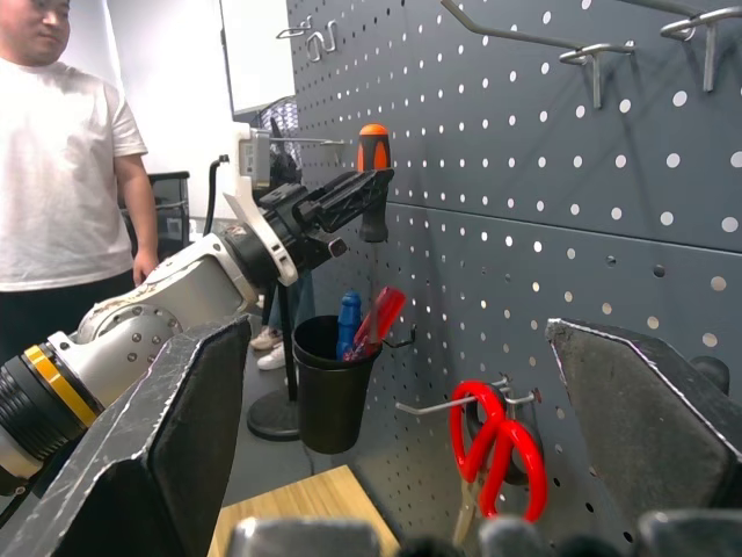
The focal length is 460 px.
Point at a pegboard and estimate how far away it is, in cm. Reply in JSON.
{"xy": [557, 209], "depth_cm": 25.6}
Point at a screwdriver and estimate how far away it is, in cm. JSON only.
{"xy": [373, 150], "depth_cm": 38.0}
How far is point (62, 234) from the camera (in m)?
1.066
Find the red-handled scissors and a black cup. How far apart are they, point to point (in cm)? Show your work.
Red-handled scissors: at (497, 448), depth ≈ 29.6 cm
Black cup: at (327, 395), depth ≈ 40.1 cm
Offset across the image ≈ 11.9 cm
Depth offset = 40.1 − 29.6 = 10.5 cm
Total distance = √(offset across the image² + depth offset²) = √(11.9² + 10.5²) = 15.9 cm
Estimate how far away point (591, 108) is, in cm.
22.6
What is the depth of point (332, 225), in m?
0.363
